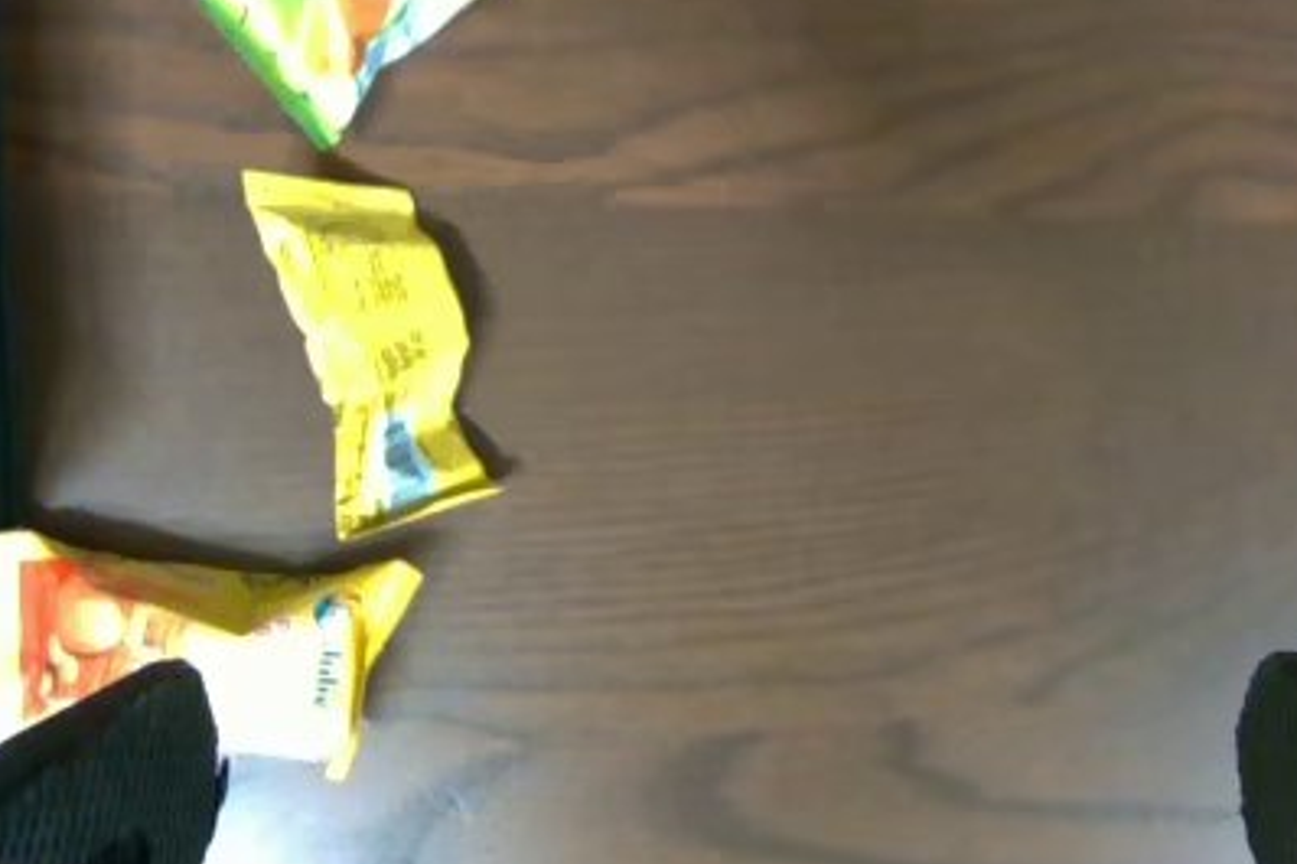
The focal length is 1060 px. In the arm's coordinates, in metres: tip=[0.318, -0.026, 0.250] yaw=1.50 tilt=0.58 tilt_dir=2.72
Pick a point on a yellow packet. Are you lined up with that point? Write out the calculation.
Yellow packet: at (92, 614)
Spot straight below the gripper: (537, 544)
Offset right in the picture ≈ -0.121 m
Offset up in the picture ≈ -0.017 m
Picture right, in the arm's axes = (cos(yaw), sin(yaw)) = (cos(1.50), sin(1.50)) = (0.071, 0.997)
Picture up, in the arm's axes = (-sin(yaw), cos(yaw)) = (-0.997, 0.071)
Move = offset right · picture right + offset up · picture up = -0.121 · (0.071, 0.997) + (-0.017) · (-0.997, 0.071) = (0.008, -0.122) m
Target = tip + move = (0.318, -0.026) + (0.008, -0.122) = (0.326, -0.148) m
Length of the move = √(0.008² + (-0.122)²) = 0.122 m
Lined up (within 0.02 m)? 0.122 ≥ 0.02, so no
